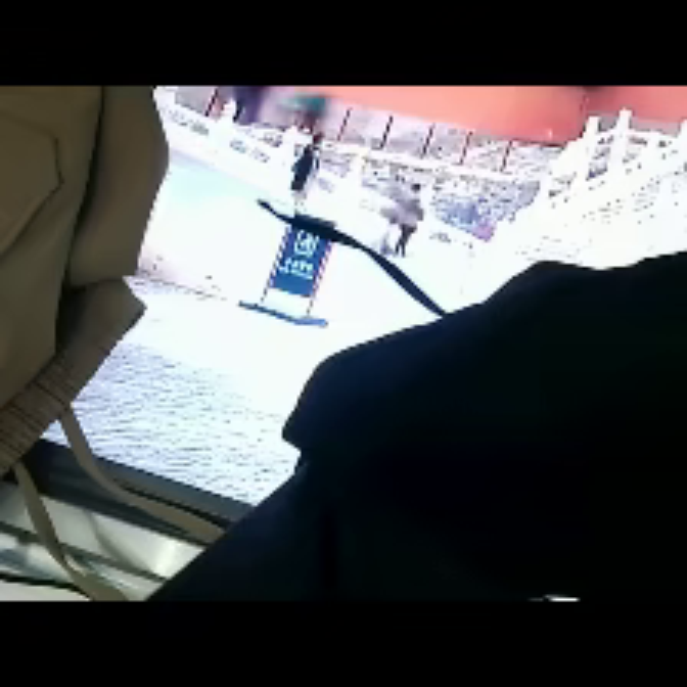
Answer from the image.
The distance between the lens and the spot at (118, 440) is 18.7 inches.
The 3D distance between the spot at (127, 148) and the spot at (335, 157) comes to 5.3 inches.
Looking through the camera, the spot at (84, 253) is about 17.9 inches away.
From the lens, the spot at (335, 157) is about 18.5 inches away.
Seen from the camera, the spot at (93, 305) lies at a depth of 18.5 inches.
